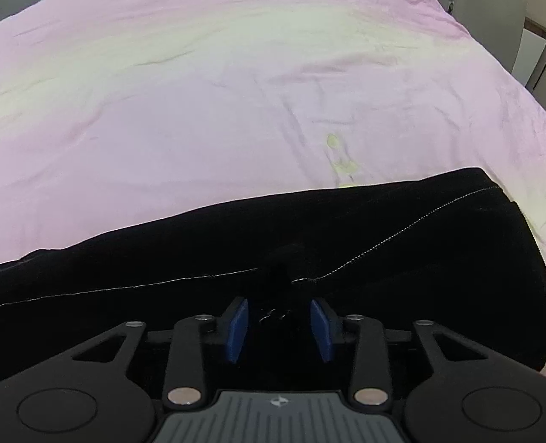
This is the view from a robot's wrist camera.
What's the z-distance of the point at (88, 175) from the camera?

Along the camera's viewing axis, the point at (88, 175) is 29.6 centimetres out.

Give the pixel coordinates of a pink bedspread.

(191, 114)

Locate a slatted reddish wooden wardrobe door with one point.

I can't spot any slatted reddish wooden wardrobe door.

Who is nearer to the camera, the point at (138, 144) or the point at (435, 116)?

From the camera's viewpoint, the closer of the point at (138, 144) and the point at (435, 116) is the point at (138, 144).

